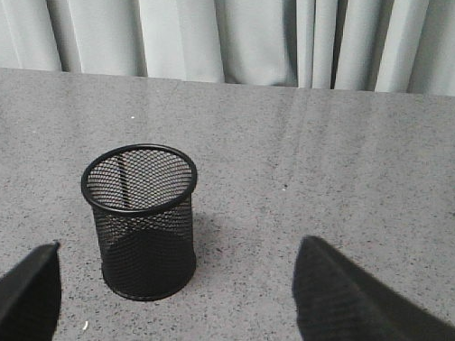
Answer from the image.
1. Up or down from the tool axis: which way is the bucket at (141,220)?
Down.
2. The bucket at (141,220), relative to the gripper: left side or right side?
Left.
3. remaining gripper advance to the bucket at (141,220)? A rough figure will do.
17 centimeters.
